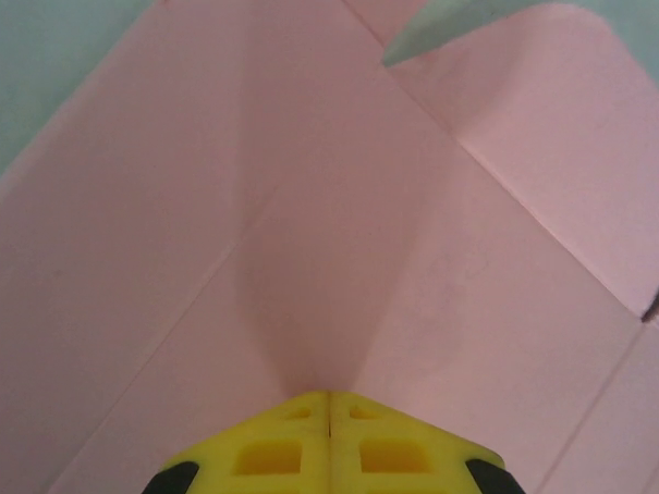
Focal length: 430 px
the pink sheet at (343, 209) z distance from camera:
3.7 in
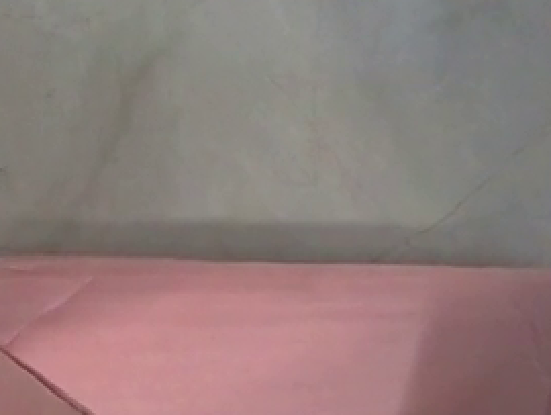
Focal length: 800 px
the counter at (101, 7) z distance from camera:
4.6 in
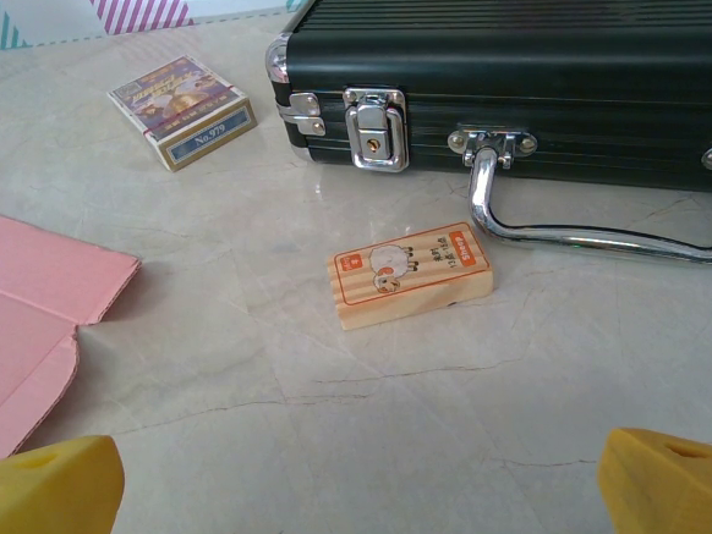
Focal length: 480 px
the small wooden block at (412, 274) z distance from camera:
7.2 in
